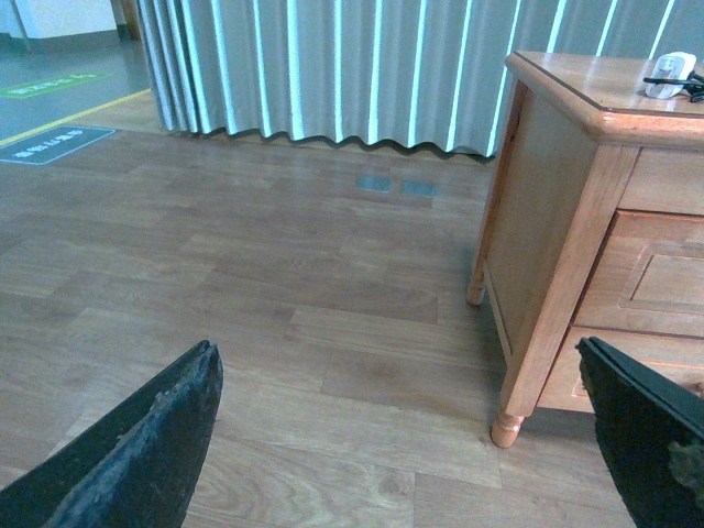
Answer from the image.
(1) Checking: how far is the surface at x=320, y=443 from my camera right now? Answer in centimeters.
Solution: 68.1 cm
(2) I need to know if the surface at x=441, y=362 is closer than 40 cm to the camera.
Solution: nope
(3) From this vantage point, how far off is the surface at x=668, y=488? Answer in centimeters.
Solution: 7.4 cm
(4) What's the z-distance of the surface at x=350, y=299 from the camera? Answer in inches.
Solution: 39.4 in
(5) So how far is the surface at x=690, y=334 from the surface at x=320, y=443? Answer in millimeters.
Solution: 517 mm
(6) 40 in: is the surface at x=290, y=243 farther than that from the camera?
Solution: yep
